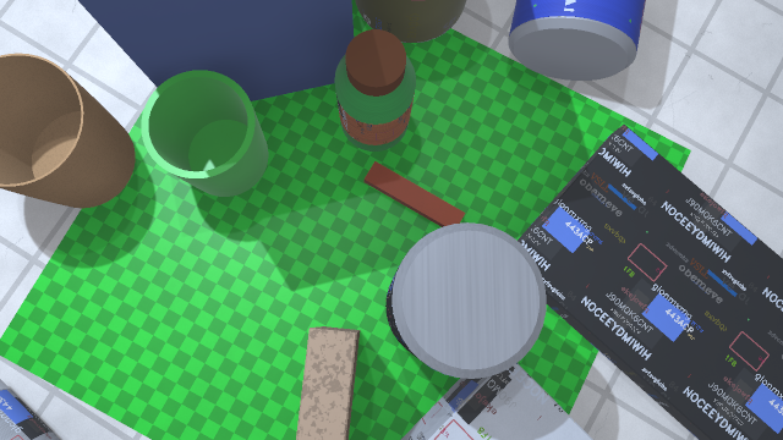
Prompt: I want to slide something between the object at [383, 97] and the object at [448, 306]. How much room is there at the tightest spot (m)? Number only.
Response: 0.070

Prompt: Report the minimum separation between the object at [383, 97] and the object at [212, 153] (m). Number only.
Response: 0.045

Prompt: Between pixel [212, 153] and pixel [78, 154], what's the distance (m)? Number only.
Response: 0.088

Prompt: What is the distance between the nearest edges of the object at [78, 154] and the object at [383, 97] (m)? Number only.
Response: 0.126

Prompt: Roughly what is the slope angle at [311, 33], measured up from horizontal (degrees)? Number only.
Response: 90

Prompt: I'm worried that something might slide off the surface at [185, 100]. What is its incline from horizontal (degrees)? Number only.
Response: 87

